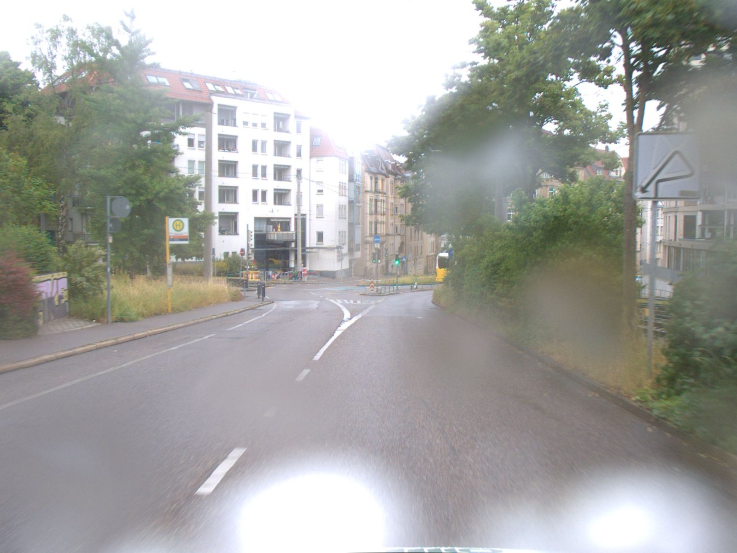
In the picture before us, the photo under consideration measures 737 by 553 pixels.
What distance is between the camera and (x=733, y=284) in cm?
661

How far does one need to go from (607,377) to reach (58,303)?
16108 mm

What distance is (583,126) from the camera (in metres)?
21.1

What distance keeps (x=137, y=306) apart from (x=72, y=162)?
20665 millimetres

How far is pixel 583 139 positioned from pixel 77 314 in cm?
1565

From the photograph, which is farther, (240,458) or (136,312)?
(136,312)

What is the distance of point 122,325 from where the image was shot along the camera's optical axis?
897 inches

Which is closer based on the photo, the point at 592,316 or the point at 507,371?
the point at 507,371

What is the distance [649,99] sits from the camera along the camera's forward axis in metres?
11.5

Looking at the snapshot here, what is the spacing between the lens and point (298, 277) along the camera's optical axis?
7475 centimetres

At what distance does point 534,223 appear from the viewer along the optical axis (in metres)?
15.2

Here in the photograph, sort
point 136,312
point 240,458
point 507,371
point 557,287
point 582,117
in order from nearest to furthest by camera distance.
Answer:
point 240,458, point 507,371, point 557,287, point 582,117, point 136,312

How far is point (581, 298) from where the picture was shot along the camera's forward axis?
14483 mm

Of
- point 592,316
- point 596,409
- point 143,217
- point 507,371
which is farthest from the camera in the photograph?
point 143,217

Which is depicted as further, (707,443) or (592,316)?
(592,316)

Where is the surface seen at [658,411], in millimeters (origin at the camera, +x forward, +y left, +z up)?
(8094, -3210, -1426)

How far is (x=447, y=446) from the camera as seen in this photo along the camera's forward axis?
6.98 meters

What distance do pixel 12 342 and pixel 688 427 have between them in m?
14.1

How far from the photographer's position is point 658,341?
995 cm

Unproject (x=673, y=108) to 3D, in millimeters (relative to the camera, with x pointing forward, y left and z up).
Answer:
(12095, -5052, 2658)

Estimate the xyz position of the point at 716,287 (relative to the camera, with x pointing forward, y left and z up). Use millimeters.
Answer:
(6859, -3285, -98)

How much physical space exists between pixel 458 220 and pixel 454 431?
34.1 m

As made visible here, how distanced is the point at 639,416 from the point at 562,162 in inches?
533
